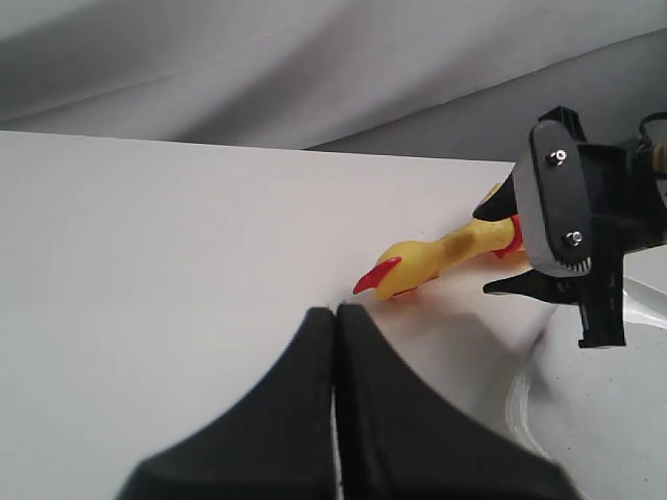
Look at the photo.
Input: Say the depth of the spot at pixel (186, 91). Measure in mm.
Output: 781
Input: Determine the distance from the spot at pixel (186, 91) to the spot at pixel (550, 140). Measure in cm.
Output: 65.0
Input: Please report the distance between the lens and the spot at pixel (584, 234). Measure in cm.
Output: 23.1
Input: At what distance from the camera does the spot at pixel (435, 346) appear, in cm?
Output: 37.9
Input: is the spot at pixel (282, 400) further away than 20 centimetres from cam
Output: No
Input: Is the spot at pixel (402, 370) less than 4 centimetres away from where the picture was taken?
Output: No
